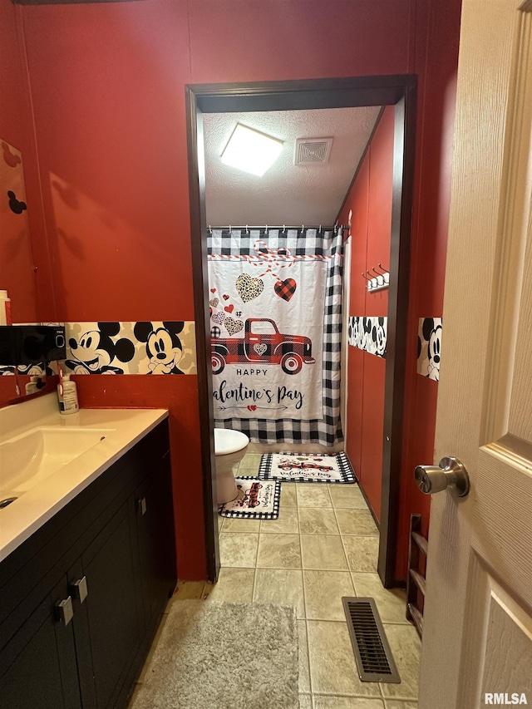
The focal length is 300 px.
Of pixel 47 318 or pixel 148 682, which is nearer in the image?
pixel 148 682

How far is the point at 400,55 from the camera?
112 cm

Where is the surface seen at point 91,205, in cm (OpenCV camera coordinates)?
(-73, -62, 123)

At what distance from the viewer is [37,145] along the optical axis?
3.95 ft

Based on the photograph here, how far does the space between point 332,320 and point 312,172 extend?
110cm

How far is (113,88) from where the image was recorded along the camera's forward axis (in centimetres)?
118

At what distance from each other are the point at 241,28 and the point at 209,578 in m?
2.34

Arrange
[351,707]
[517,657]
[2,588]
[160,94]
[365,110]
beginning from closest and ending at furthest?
1. [517,657]
2. [2,588]
3. [351,707]
4. [160,94]
5. [365,110]

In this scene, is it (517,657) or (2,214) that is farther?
(2,214)

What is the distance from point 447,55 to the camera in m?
1.04

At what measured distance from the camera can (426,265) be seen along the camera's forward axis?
46.8 inches

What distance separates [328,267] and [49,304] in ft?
6.50

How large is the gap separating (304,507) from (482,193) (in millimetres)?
1977

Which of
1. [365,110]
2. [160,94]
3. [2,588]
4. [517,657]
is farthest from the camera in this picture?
[365,110]

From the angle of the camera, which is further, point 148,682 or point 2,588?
point 148,682

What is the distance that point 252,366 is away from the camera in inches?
104

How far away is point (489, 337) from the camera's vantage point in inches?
18.5

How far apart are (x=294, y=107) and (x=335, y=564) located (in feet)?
6.99

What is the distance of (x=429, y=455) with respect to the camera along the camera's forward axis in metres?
1.18

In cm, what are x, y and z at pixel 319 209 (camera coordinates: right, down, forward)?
(47, -127, 261)

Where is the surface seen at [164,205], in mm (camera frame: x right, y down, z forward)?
(-423, -618, 1231)

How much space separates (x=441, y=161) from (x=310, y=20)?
0.73 m

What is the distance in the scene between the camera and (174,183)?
1220mm
